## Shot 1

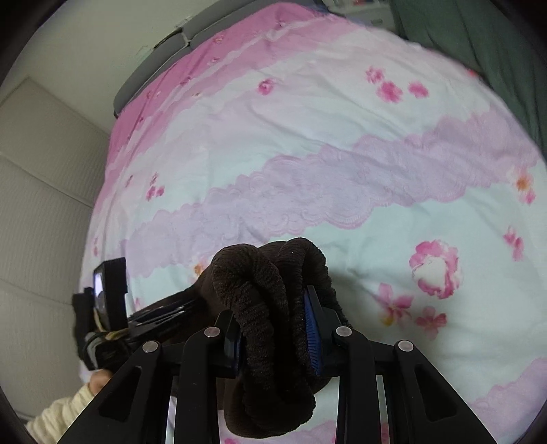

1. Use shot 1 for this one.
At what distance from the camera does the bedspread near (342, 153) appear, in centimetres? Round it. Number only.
27
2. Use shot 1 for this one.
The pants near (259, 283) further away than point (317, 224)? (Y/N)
N
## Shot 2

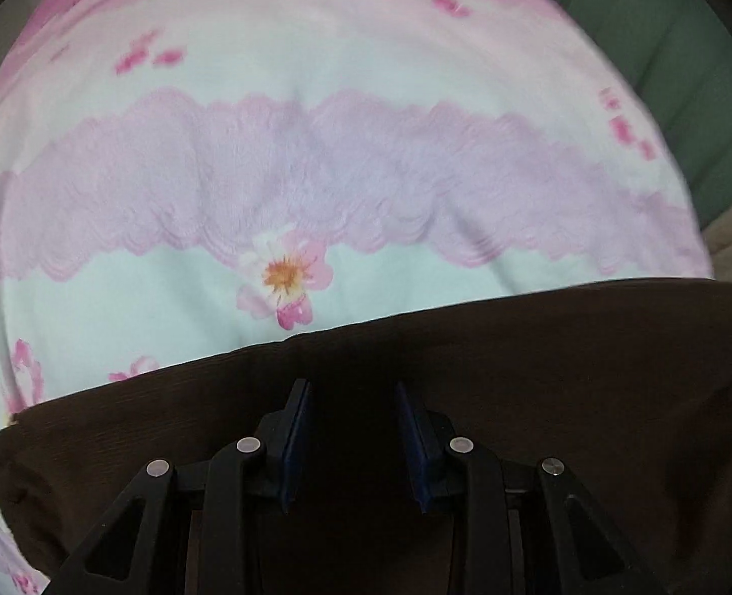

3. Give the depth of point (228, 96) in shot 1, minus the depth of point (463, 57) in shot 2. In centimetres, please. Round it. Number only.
24
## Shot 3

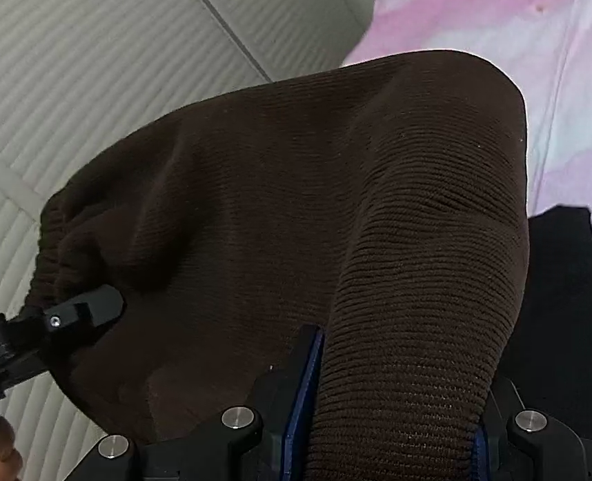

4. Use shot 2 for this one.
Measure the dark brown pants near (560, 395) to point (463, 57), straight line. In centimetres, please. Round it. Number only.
30
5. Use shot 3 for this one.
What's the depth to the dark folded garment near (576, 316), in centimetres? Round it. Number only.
29
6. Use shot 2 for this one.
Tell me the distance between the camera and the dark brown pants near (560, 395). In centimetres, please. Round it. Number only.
17
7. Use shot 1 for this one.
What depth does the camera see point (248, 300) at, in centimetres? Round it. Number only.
9
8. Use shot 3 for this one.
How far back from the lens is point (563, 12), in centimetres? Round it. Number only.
55
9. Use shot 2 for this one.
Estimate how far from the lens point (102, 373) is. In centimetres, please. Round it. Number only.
13
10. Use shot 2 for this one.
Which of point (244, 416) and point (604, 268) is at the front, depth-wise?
point (244, 416)
